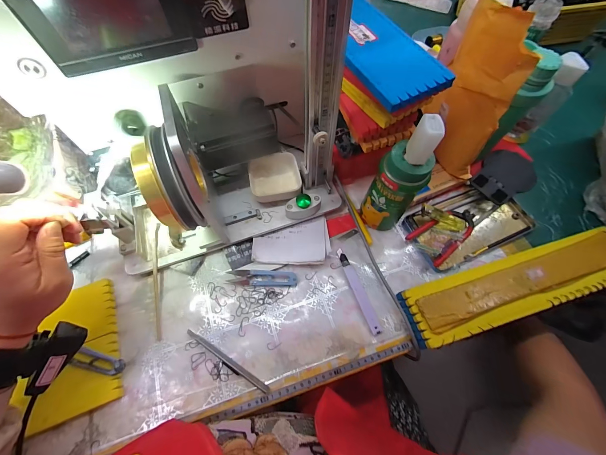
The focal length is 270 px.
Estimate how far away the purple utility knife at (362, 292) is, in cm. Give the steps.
Opposite edges: (339, 248), (379, 334)
Physical span parallel to the image plane ≈ 13.9 cm
Span in pixels = √((379 − 339)² + (334 − 248)²) = 95 px
Depth = focal length × physical span / span in pixels = 270 × 13.9 / 95 = 39.5 cm
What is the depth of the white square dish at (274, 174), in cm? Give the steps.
Opposite edges: (249, 183), (300, 173)
Physical span parallel to the image plane ≈ 8.6 cm
Span in pixels = √((300 − 249)² + (183 − 173)²) = 52 px
Depth = focal length × physical span / span in pixels = 270 × 8.6 / 52 = 44.7 cm
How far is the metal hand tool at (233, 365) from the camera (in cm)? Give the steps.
Opposite edges: (187, 330), (269, 393)
Physical span parallel to the image plane ≈ 13.6 cm
Span in pixels = √((269 − 187)² + (393 − 330)²) = 103 px
Depth = focal length × physical span / span in pixels = 270 × 13.6 / 103 = 35.7 cm
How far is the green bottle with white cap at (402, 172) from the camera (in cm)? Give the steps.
Opposite edges: (443, 122), (363, 222)
Physical span parallel to the image plane ≈ 17.5 cm
Span in pixels = √((443 − 363)² + (222 − 122)²) = 128 px
Depth = focal length × physical span / span in pixels = 270 × 17.5 / 128 = 36.9 cm
